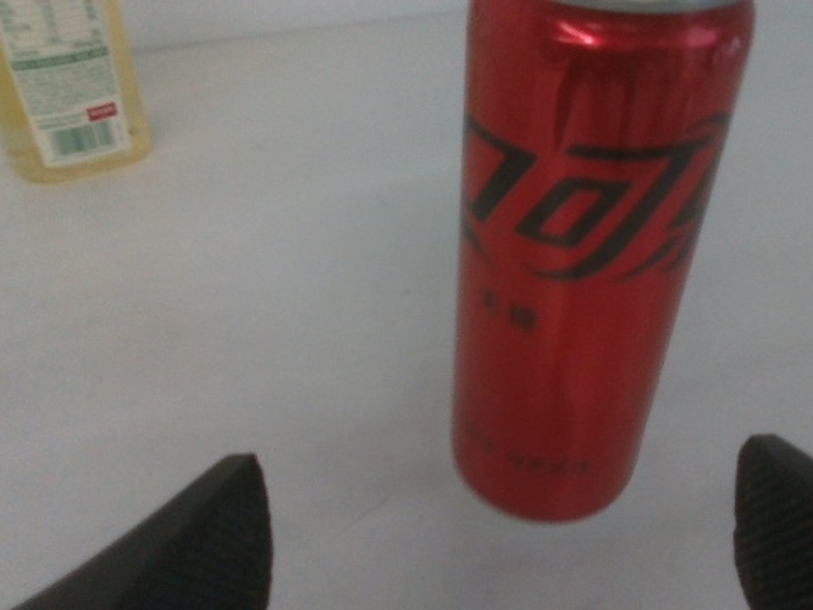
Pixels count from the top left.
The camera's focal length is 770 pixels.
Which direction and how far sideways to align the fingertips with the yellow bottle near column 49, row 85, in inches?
Left: 7.4 in.
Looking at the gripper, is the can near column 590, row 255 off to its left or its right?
Right.
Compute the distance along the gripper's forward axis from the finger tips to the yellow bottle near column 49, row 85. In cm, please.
24.3 cm.
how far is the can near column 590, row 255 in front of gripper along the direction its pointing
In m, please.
0.056 m.
